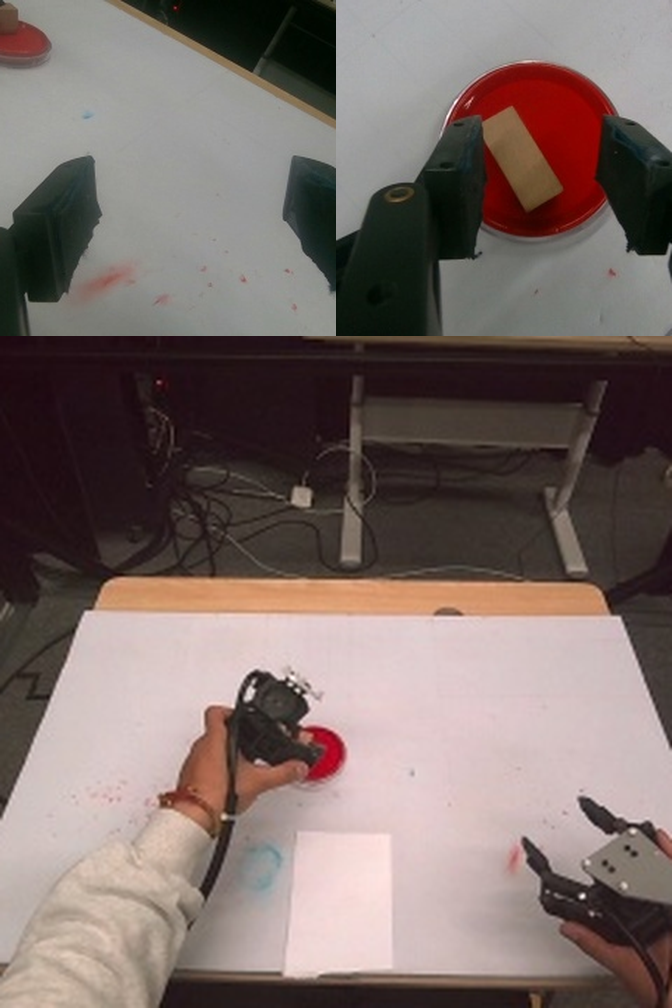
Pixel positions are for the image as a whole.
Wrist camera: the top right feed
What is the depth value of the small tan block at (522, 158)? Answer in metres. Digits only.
0.110
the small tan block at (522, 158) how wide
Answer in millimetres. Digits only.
15
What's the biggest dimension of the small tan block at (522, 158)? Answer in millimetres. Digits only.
33
